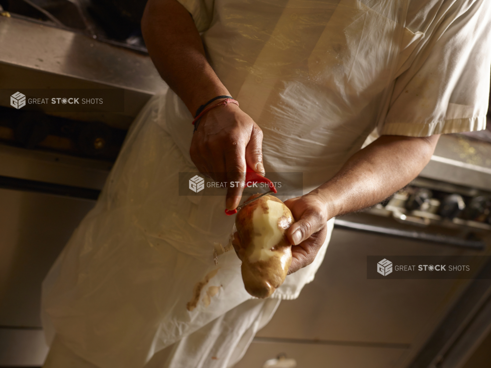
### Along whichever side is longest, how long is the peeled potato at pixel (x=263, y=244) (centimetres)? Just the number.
13.7

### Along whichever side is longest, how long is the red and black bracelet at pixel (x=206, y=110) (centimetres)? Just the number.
6.5

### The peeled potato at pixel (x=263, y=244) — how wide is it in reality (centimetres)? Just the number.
6.9

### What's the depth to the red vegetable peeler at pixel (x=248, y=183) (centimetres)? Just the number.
62.6

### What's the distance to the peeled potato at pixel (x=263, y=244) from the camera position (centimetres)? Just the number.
58.6

